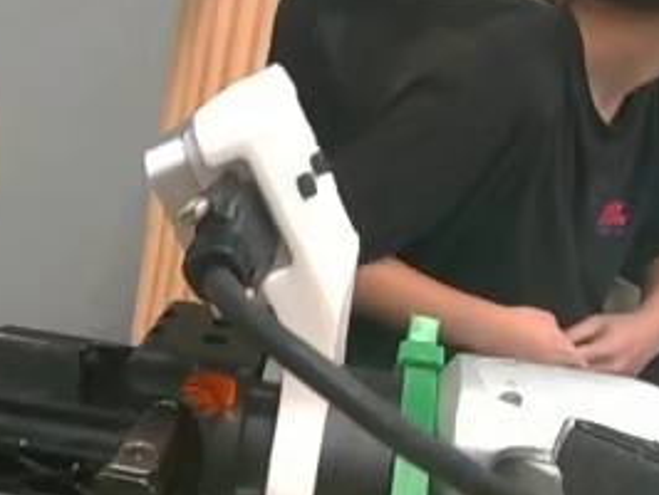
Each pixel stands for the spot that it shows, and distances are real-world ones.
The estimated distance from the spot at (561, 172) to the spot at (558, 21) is 14 centimeters.
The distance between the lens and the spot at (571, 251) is 99 centimeters.
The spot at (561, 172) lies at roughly 96 centimeters from the camera.
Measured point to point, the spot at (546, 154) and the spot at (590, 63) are 11 centimeters apart.
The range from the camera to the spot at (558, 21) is 97 centimeters.
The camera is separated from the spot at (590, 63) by 98 centimeters.
